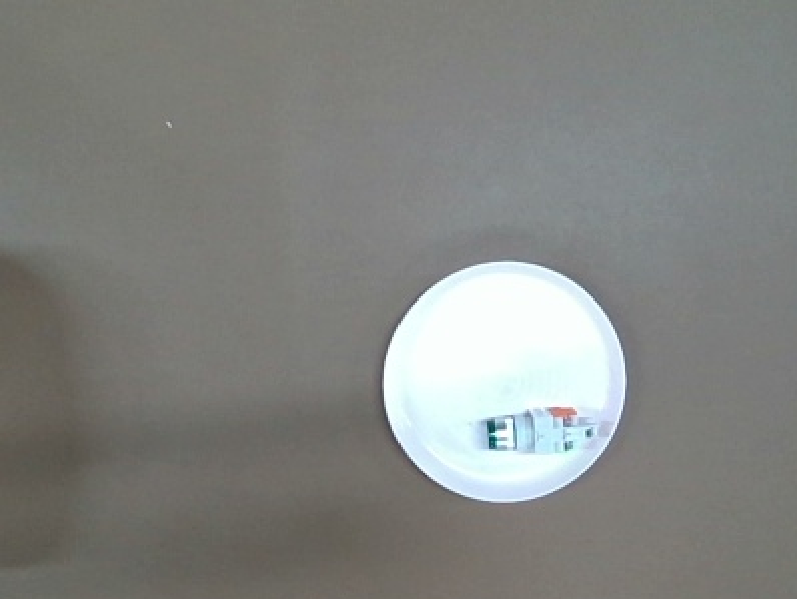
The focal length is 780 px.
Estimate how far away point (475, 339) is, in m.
0.600
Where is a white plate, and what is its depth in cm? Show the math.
Pixel: (503, 339)
Edges: (450, 489), (557, 276)
Apparent size = √((557 − 450)² + (489 − 276)²) = 238 px
Actual size ≈ 18.3 cm
Depth = focal length × actual size / apparent size = 780 × 18.3 / 238 = 60.0 cm
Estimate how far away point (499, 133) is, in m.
0.582
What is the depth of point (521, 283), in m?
0.591
